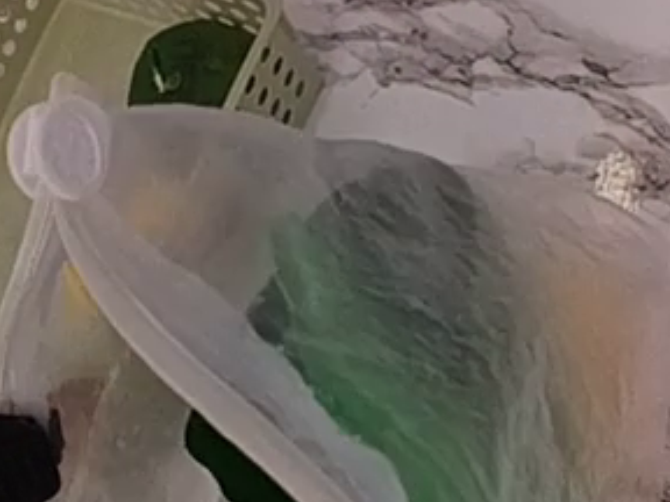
> what is the distance from camera to the spot at pixel (505, 115) minus the distance to the spot at pixel (50, 500)
Use centimetres.
About 23.0 cm.
> what is the distance from camera to the spot at pixel (124, 36) minus the distance to the spot at pixel (496, 54)
Use centimetres.
About 6.7 cm.
> Range to the spot at pixel (15, 108)? Use centimetres.
About 45.6 cm.
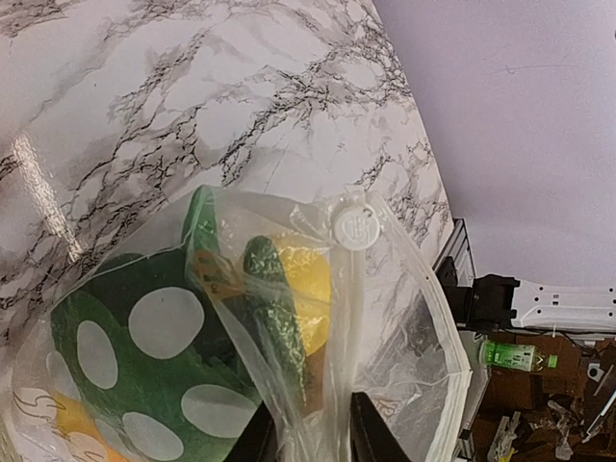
> Range to the spot at pixel (500, 151)? Use centimetres.
About 51.7 cm.
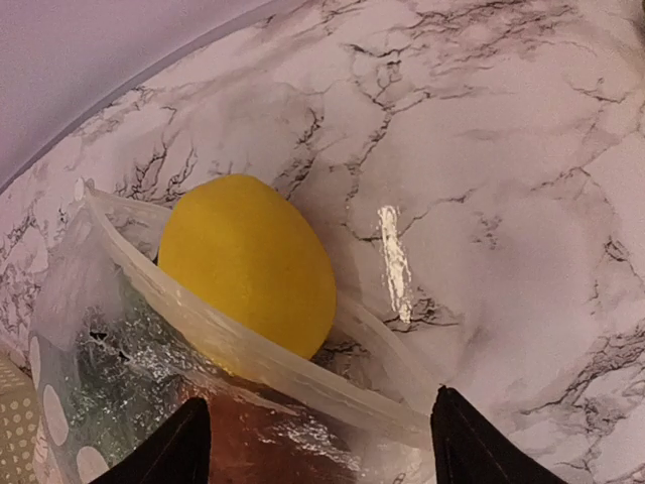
> Range to the spot at pixel (147, 25)? Use centimetres.
About 19.4 cm.
